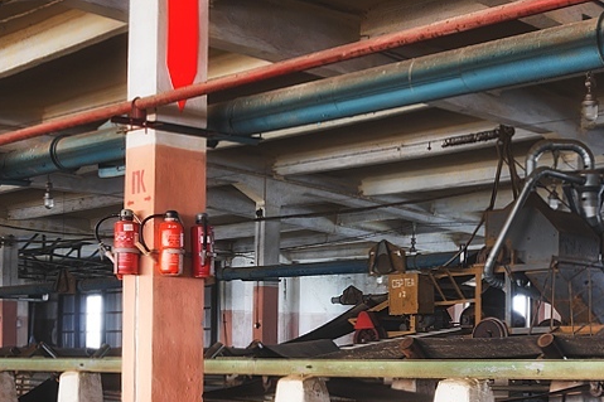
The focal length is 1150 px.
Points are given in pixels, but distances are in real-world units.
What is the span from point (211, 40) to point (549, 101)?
5943mm

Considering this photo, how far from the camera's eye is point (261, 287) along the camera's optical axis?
2504 cm

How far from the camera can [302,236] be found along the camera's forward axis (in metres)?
32.1

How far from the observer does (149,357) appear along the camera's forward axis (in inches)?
338

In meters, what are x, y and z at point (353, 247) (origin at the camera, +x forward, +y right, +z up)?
(35.62, 1.60, -1.44)

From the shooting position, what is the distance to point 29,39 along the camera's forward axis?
1512 cm

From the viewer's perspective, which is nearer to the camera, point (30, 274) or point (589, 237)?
point (589, 237)

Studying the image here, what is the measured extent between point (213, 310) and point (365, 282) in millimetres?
13647

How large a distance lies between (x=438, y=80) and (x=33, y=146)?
587 centimetres

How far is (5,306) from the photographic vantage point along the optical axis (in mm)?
31836

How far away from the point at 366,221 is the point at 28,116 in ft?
37.2

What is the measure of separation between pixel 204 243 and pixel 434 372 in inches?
80.0

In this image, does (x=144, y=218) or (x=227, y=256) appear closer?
(x=144, y=218)

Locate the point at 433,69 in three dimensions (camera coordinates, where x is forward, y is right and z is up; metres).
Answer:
(9.28, 1.07, 1.07)

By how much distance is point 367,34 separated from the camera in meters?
14.0

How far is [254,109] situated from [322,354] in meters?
2.75

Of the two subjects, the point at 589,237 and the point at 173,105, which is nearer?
the point at 173,105

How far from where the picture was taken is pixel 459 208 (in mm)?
25542

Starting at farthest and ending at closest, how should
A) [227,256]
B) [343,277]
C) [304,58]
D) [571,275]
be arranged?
[343,277]
[227,256]
[571,275]
[304,58]

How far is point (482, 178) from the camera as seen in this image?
2160 centimetres

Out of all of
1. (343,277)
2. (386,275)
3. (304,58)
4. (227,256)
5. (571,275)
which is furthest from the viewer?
(343,277)

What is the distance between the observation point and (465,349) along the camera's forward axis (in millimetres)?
9310

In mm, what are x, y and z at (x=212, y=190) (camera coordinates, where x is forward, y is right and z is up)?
(25032, -1904, 226)
